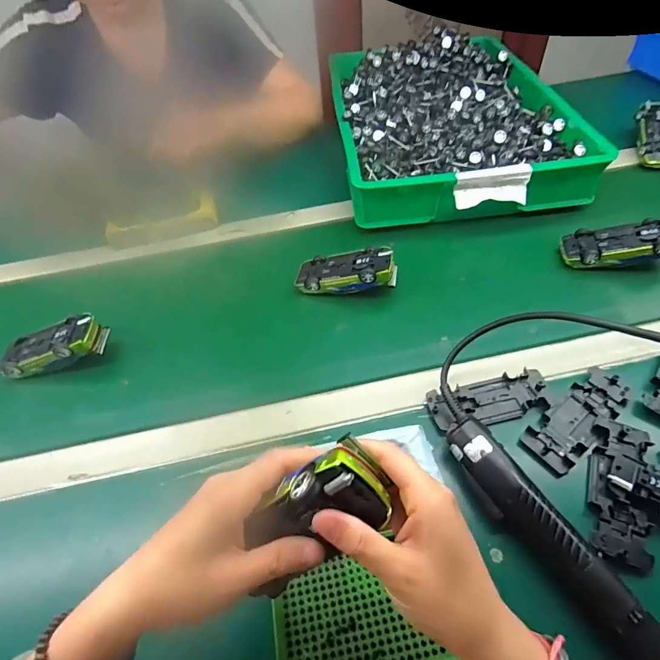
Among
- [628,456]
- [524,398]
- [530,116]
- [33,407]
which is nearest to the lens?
[628,456]

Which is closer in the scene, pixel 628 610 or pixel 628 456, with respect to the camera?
pixel 628 610

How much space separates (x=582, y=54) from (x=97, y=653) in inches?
73.32

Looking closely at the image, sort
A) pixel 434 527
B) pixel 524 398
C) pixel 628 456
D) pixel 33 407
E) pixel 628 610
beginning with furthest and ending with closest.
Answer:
pixel 33 407, pixel 524 398, pixel 628 456, pixel 628 610, pixel 434 527

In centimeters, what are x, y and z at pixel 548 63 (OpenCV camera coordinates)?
(82.8, -100.9, 154.2)

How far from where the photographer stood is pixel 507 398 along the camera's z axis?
41.9 cm

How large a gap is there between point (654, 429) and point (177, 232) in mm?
657

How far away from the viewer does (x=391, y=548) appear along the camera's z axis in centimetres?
21.8

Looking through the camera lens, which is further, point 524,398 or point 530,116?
point 530,116

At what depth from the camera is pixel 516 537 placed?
0.327m

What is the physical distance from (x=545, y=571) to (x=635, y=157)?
691mm

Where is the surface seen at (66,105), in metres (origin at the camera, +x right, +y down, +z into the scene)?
(-0.516, -0.440, 0.800)

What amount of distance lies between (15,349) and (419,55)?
0.805 m

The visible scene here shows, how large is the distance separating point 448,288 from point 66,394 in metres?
0.496

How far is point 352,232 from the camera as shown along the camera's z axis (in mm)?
616

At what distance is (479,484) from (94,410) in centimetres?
41.6

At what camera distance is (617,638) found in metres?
0.280

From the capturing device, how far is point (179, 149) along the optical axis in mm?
848

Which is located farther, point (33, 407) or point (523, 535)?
point (33, 407)

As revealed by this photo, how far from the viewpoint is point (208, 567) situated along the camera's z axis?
0.223 metres

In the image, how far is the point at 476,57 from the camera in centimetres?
77.1

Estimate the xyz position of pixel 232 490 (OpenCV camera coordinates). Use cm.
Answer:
(-5.9, 9.7, 24.6)

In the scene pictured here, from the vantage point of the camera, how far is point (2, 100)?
75.4 centimetres
